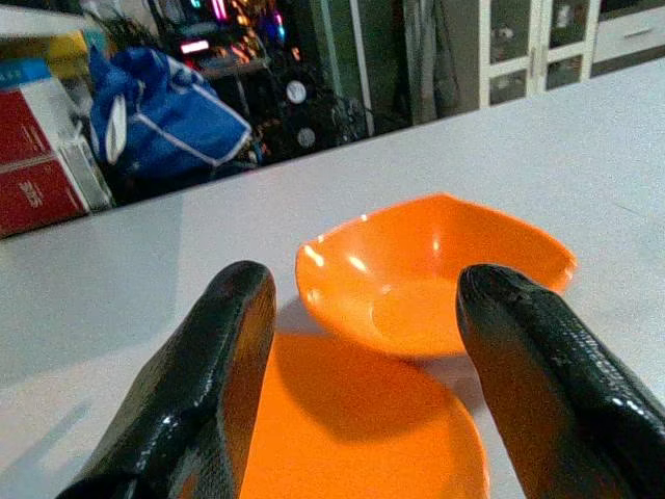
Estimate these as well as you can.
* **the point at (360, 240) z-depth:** 35 centimeters
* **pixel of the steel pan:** Not in view
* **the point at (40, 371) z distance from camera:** 36 centimeters
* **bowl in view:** True
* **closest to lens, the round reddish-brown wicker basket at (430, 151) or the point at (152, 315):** Not found
